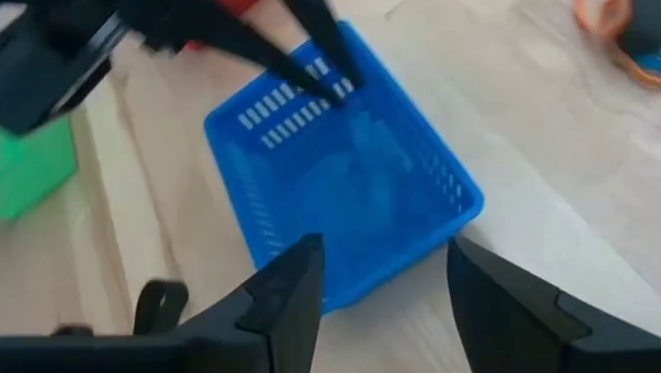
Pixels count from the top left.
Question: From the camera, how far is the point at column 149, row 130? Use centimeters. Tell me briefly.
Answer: Close to 38.4 cm.

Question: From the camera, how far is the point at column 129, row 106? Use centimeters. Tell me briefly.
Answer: Close to 40.9 cm.

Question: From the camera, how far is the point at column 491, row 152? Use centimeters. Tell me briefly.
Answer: Close to 24.3 cm.

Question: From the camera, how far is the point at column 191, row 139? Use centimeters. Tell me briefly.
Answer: Close to 35.6 cm.

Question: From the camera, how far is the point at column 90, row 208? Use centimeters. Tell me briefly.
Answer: Close to 37.7 cm.

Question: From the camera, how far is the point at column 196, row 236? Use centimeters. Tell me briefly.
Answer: Close to 31.5 cm.

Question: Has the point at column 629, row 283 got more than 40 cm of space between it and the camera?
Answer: no

